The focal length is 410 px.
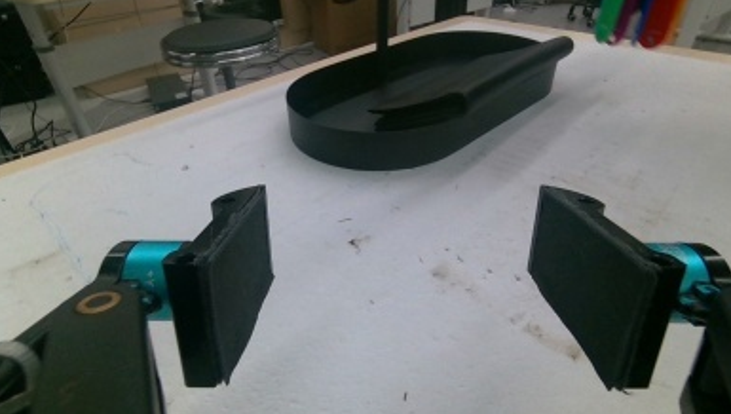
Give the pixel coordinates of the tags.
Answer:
(642, 8)

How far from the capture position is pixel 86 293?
0.070m

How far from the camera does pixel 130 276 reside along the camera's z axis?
79 millimetres

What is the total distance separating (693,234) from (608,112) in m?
0.164

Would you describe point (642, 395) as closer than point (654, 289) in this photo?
No

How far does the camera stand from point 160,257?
0.079 metres

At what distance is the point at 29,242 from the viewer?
0.244 m

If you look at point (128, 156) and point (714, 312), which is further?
point (128, 156)

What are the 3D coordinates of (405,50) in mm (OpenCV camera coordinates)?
(43, -171, 450)

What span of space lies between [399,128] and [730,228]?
0.213 m

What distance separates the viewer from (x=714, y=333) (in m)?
0.064

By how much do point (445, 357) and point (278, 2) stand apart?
2.914 metres

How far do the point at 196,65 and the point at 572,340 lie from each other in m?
1.092

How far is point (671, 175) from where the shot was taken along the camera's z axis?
0.277m

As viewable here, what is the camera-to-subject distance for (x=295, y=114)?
30.4cm

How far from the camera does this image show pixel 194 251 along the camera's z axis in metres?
0.076

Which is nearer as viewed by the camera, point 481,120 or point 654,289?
point 654,289

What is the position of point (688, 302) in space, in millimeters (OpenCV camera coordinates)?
(57, 17, 72)
